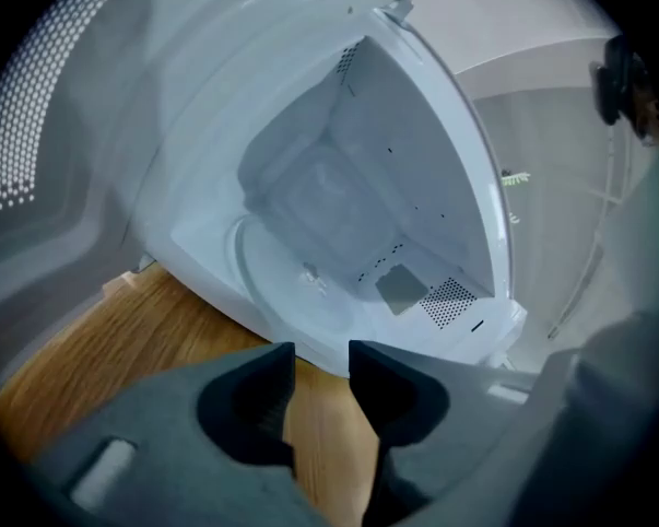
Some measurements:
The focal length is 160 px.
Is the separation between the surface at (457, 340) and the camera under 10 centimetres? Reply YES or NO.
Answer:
NO
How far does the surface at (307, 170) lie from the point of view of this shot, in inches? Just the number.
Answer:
11.3
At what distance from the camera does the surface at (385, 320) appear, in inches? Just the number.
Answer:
10.1
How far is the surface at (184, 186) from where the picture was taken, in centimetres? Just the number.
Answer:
6.8
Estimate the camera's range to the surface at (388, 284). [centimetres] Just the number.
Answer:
30.5
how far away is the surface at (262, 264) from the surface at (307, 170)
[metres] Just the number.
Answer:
0.227
